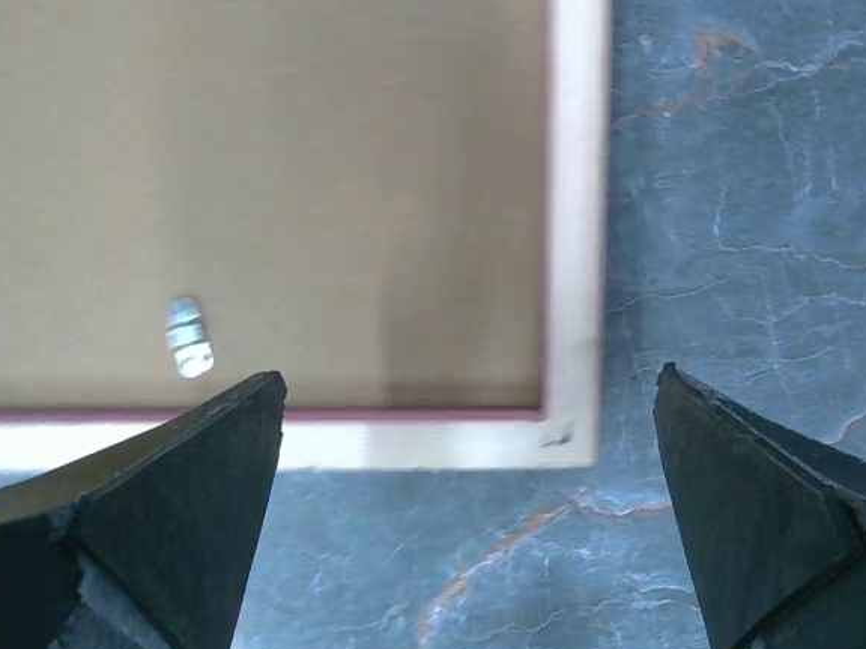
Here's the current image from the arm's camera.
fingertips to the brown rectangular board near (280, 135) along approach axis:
9 centimeters
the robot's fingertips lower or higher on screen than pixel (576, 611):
higher
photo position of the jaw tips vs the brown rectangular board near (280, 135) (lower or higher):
lower
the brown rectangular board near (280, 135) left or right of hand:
left
